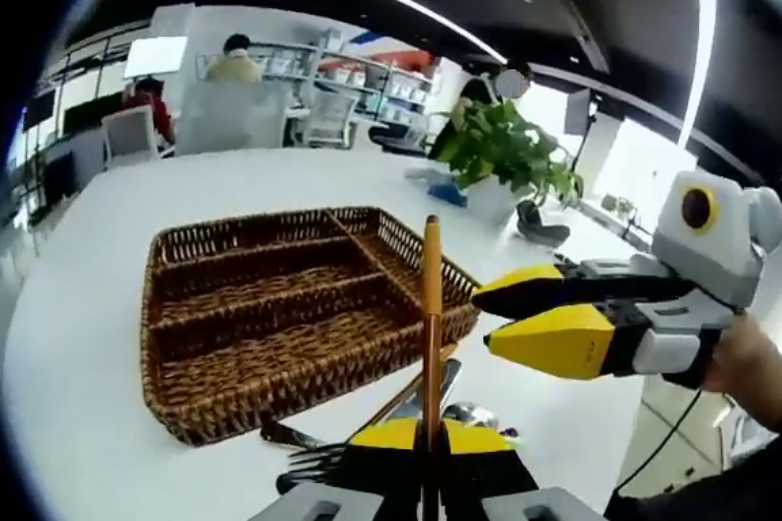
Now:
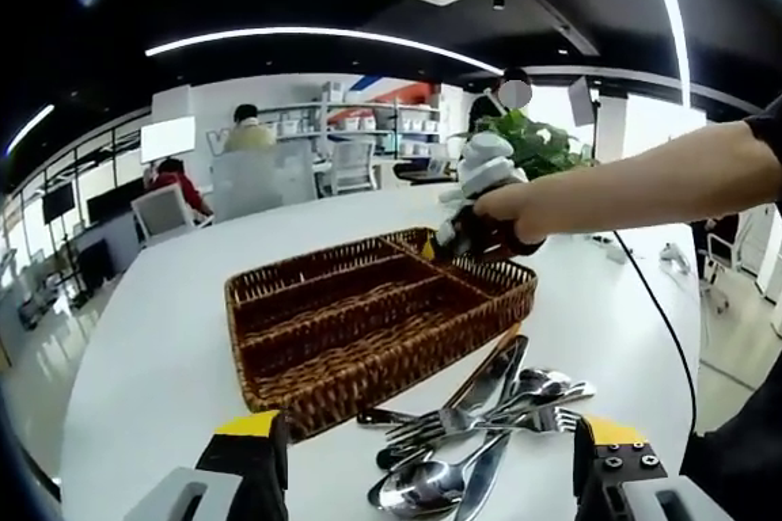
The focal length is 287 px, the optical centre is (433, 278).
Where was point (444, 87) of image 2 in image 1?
[444, 61]
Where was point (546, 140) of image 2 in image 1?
[533, 142]
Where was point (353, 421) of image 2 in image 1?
[256, 433]
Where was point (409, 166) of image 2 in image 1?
[385, 131]
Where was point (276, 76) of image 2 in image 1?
[282, 12]
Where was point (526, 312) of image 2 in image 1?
[465, 333]
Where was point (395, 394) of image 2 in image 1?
[304, 409]
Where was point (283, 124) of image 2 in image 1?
[273, 61]
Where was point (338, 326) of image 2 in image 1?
[256, 316]
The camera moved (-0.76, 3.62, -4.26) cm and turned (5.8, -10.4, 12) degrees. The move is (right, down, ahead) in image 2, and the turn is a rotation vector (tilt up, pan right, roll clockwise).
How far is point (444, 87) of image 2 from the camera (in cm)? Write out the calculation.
In image 1: (444, 61)
Lens distortion: too large to triangulate
Depth ≈ 453.7 cm
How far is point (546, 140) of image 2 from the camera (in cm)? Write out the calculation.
In image 1: (533, 142)
Lens distortion: too large to triangulate
Depth ≈ 61.5 cm
